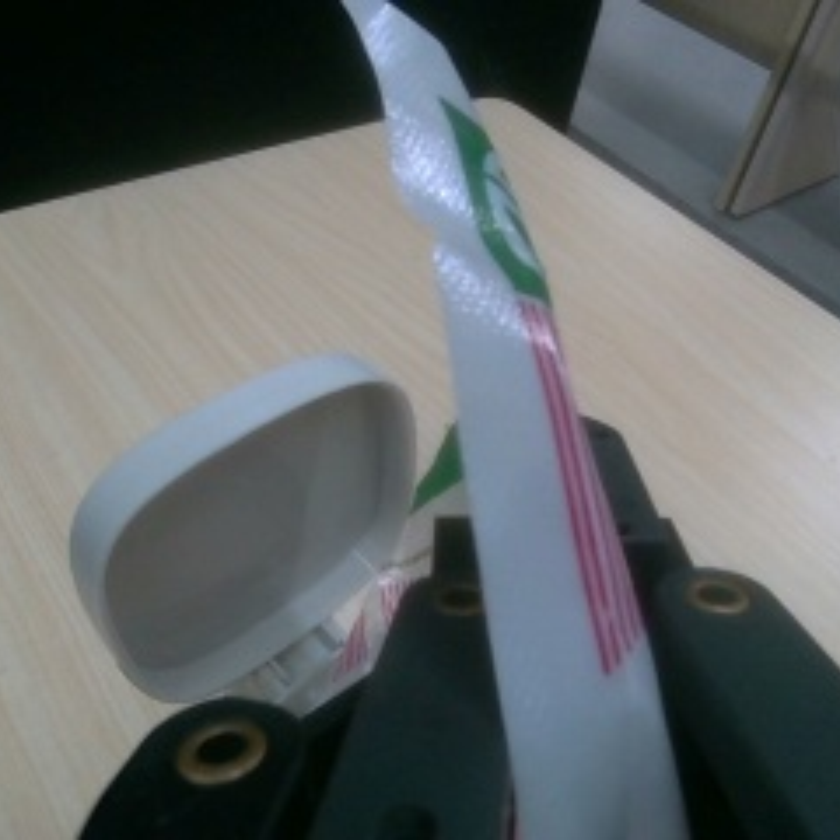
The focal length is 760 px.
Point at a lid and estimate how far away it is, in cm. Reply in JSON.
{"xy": [253, 523], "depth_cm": 15.3}
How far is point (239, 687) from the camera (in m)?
0.17
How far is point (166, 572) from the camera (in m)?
0.14
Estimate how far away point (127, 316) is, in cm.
39.8
